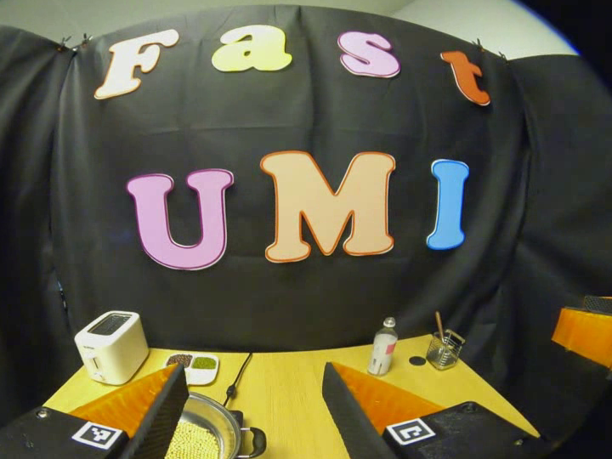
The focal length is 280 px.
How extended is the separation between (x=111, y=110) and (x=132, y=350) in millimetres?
788

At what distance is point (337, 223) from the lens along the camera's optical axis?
66.7cm

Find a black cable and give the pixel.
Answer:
[232, 388]

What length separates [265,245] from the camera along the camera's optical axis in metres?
0.665

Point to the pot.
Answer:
(201,450)

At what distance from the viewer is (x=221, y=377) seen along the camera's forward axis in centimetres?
58.0

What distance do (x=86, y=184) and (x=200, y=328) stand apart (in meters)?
0.589

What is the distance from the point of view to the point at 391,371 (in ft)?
2.035

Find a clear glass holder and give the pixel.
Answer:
(444,350)

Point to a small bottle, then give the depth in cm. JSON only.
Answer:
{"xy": [383, 348], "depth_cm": 58.4}

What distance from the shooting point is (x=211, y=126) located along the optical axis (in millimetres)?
614

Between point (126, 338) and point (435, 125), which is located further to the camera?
point (435, 125)

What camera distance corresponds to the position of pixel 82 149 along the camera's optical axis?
1.860 ft

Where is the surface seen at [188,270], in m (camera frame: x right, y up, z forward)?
(-0.306, -0.122, 0.656)

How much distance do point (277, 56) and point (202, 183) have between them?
46.3cm

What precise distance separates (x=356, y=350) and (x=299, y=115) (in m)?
0.761

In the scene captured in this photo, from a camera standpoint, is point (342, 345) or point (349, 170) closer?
point (349, 170)

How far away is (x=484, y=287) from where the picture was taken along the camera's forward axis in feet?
2.565

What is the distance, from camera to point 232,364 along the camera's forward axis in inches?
25.54

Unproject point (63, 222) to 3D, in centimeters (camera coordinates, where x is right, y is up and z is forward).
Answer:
(-71.6, 4.3, 57.6)

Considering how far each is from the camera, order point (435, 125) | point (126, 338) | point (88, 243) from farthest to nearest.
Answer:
1. point (435, 125)
2. point (88, 243)
3. point (126, 338)

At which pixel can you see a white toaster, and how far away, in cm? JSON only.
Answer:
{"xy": [111, 348], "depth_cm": 45.5}
